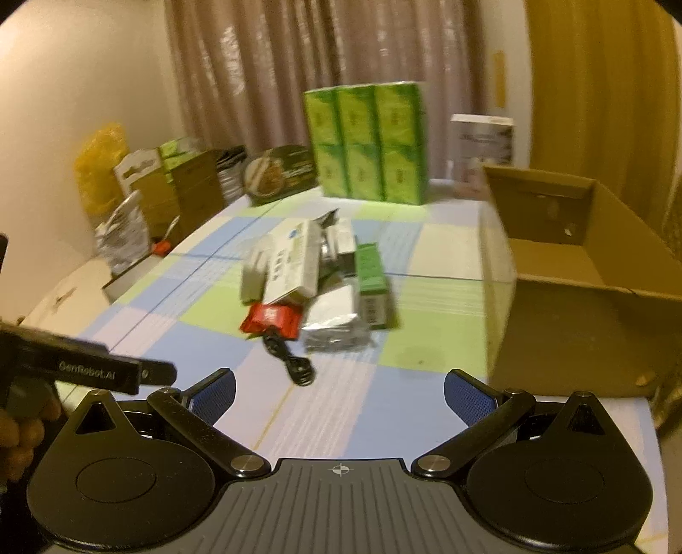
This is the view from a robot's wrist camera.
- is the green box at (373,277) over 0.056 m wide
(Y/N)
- N
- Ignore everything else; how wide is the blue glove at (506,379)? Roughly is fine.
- can't see any blue glove
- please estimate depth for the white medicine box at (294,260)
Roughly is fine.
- approx. 0.39 m
